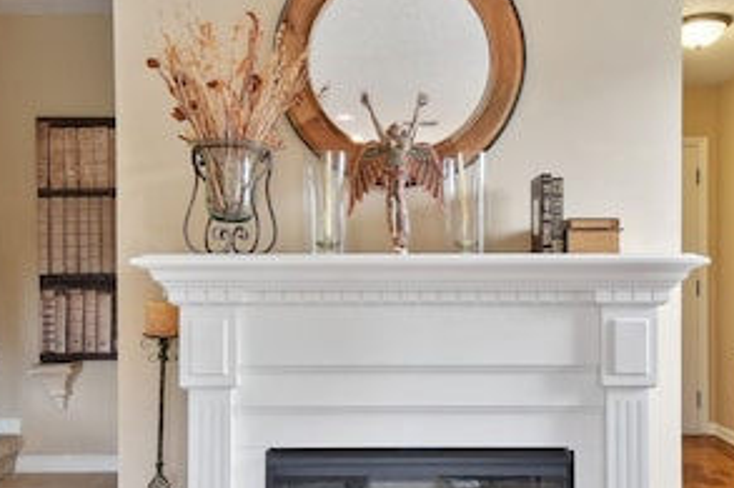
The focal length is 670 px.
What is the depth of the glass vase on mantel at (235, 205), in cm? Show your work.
Endpoints: (229, 142), (229, 254)
True size ≈ 31.0 cm
Size in pixels = 254 - 142 = 112 px
Distance from the camera = focal length · true size / size in pixels = 670 · 31.0 / 112 = 185.4 cm
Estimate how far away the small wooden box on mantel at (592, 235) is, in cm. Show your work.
Endpoints: (563, 235), (620, 235)
True size ≈ 16.6 cm
Size in pixels = 620 - 563 = 57 px
Distance from the camera = focal length · true size / size in pixels = 670 · 16.6 / 57 = 195.1 cm
